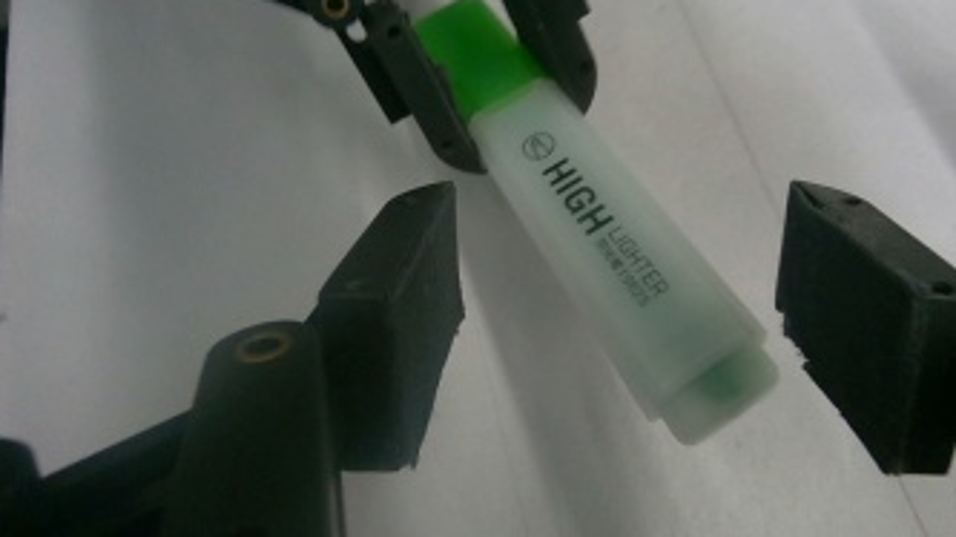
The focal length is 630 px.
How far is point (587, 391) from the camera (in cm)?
15.7
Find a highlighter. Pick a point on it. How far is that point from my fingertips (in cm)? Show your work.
Where the fingertips would meet: pixel (613, 228), depth: about 11.2 cm
Highlighter: pixel (601, 236), depth: about 12.3 cm
Forward = object depth - fingertip depth = 12.3 - 11.2 = 1.1 cm
Right of the fingertips: about -0.2 cm
Down from the fingertips: about 0.2 cm
Straight-line distance = sqrt(forward^2 + right^2 + down^2) = sqrt(1.1^2 + (-0.2)^2 + 0.2^2) = 1.1 cm
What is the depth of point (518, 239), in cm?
17.0
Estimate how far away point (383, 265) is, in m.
0.074
